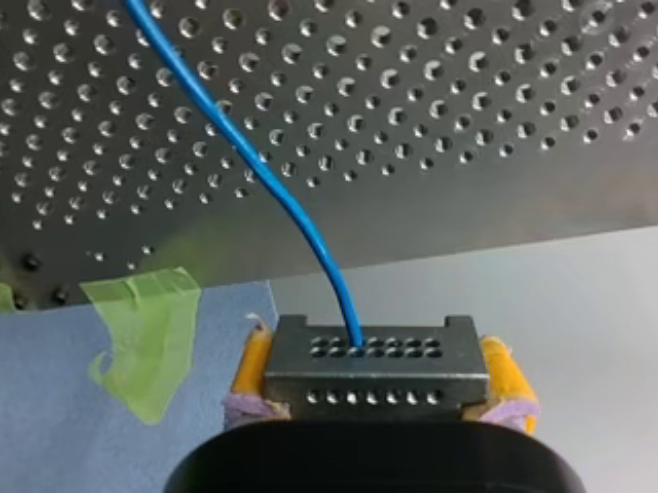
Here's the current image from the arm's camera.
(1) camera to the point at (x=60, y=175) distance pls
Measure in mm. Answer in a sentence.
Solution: I'd estimate 340 mm.
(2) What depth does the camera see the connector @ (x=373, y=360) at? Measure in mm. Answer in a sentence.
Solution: The depth is 114 mm.
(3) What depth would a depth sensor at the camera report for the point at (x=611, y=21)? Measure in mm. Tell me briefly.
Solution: About 259 mm from the camera.
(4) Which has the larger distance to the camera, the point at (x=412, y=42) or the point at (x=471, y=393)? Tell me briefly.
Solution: Probably the point at (x=412, y=42).
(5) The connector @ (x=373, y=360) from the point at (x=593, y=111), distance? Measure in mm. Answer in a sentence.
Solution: It's about 226 mm.
